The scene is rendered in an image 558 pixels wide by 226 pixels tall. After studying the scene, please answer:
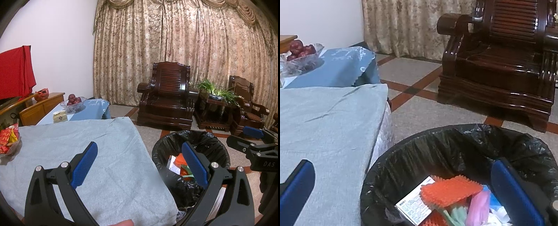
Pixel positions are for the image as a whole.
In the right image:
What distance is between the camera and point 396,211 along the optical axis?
33.6 cm

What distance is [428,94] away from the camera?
1.723m

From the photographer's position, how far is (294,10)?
1762mm

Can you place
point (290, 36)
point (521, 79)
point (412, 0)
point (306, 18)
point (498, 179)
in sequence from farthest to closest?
point (412, 0)
point (306, 18)
point (290, 36)
point (521, 79)
point (498, 179)

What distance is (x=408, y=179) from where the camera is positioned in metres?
0.436

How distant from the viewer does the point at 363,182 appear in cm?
35.6

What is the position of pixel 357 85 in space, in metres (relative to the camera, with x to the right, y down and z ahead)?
(-0.334, -0.149, 1.159)

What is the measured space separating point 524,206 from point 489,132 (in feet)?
1.288

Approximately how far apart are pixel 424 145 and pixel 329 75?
615 mm

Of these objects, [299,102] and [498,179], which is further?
[299,102]

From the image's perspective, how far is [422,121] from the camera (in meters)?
1.428

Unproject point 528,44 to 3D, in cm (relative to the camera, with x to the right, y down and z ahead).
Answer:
(89.3, -53.1, 154.9)

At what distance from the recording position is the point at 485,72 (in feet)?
4.304

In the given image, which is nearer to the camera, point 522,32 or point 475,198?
point 475,198

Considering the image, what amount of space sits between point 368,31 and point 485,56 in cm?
183.1

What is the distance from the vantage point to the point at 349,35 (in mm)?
2514

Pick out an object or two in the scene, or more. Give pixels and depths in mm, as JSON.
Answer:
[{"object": "white printed packet", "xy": [415, 205], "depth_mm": 372}, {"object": "pink wrapper", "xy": [478, 209], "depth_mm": 383}, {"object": "pale blue-grey cloth", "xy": [288, 125], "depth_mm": 558}, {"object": "black bag", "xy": [459, 139], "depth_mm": 476}]

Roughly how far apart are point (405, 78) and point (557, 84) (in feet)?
4.652
